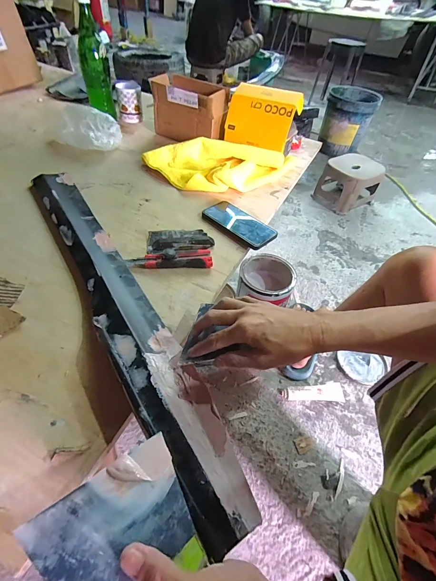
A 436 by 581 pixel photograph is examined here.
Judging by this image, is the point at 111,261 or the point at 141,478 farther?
the point at 111,261

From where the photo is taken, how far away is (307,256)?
3.887 feet

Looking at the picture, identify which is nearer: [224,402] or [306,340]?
[306,340]

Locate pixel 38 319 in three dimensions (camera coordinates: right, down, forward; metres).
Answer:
(-0.272, 0.044, 0.431)

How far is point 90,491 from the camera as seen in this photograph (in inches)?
8.75

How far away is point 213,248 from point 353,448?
2.006 feet

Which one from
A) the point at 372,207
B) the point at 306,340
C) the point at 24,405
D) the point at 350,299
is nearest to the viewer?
the point at 306,340

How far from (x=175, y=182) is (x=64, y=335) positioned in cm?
46.5

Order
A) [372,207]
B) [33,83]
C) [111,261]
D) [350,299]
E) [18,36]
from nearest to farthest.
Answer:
[111,261] < [350,299] < [18,36] < [33,83] < [372,207]

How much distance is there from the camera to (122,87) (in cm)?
91.5

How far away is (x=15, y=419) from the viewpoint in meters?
0.340

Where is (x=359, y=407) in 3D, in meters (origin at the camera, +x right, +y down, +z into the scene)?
(0.388, 0.321, 0.779)

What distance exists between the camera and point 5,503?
0.289 meters

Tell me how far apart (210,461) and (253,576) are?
9.8 cm

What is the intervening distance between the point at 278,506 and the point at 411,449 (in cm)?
37.2

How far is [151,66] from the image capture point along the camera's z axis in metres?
2.302

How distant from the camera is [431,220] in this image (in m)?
1.427

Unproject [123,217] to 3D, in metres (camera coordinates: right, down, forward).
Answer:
(-0.206, -0.158, 0.614)

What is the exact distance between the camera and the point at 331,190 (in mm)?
1555

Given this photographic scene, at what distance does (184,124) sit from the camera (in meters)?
0.859

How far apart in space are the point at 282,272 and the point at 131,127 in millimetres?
688

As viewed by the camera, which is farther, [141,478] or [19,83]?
[19,83]

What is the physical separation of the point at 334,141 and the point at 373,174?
0.542 m
